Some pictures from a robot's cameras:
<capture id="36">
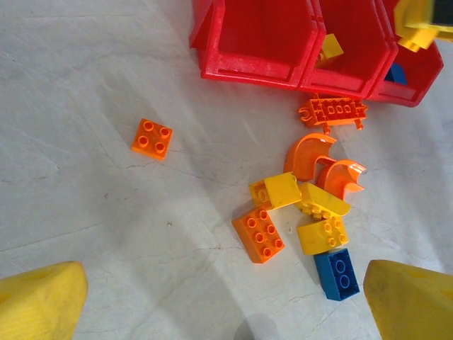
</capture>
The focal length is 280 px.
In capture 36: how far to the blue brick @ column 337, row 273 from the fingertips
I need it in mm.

252

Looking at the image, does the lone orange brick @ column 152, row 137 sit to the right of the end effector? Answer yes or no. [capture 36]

No

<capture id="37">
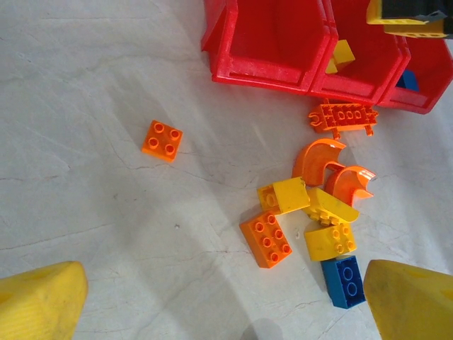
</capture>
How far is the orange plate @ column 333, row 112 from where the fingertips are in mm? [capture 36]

318

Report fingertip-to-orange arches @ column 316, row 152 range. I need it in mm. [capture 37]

270

